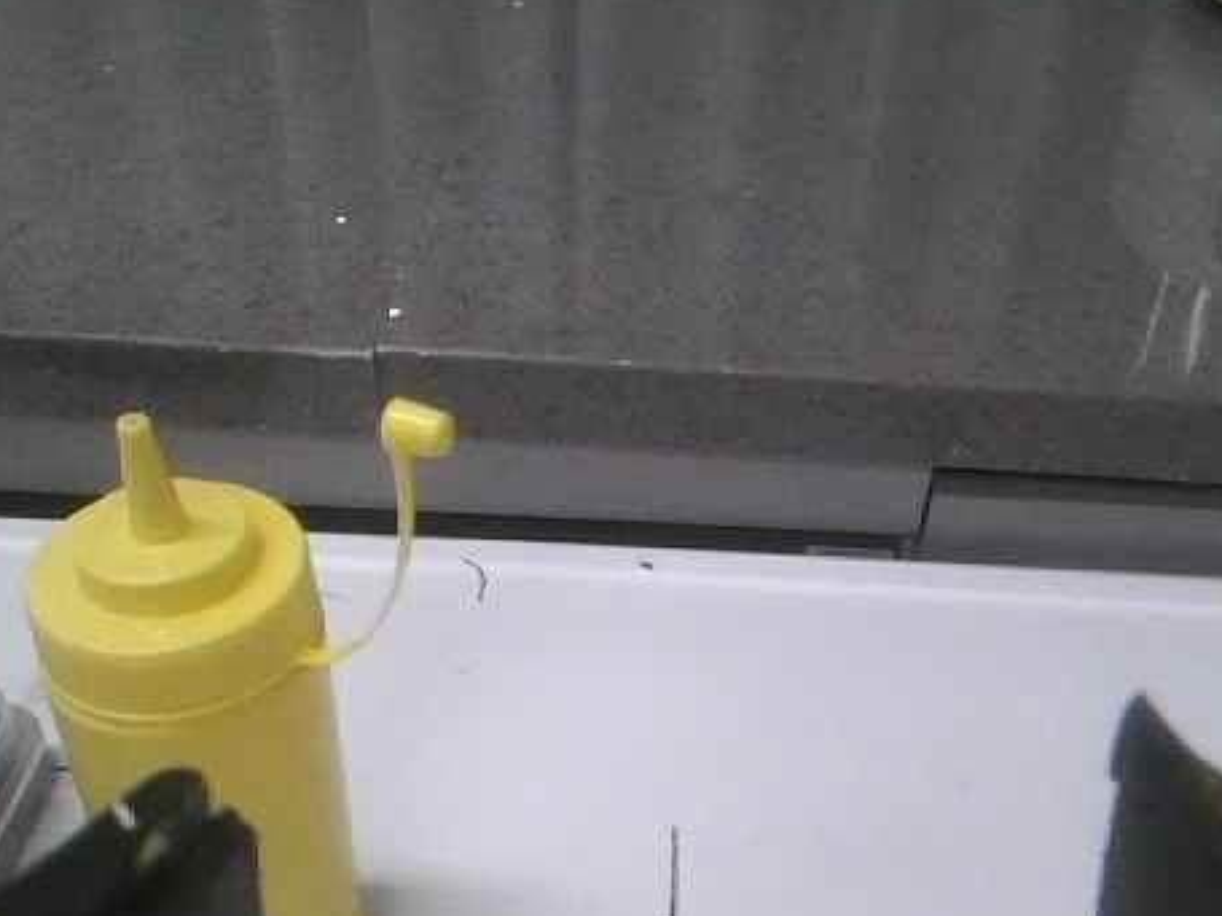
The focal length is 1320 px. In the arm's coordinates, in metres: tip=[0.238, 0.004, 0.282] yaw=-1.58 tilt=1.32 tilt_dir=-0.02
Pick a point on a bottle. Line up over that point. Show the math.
Bottle: pixel (200, 689)
Where the gripper would land: below the image
Offset right in the image: about -0.098 m
Offset up in the image: about 0.129 m
Image right, in the arm's axes = (cos(yaw), sin(yaw)) = (cos(-1.58), sin(-1.58)) = (-0.009, -1.000)
Image up, in the arm's axes = (-sin(yaw), cos(yaw)) = (1.000, -0.009)
Move = offset right * image right + offset up * image up = -0.098 * (-0.009, -1.000) + 0.129 * (1.000, -0.009) = (0.130, 0.097) m
New position = tip + move = (0.238, 0.004) + (0.130, 0.097) = (0.368, 0.101) m
Distance to move = sqrt(0.130^2 + 0.097^2) = 0.162 m
Lined up already (within 0.02 m)? 0.162 >= 0.02, so no
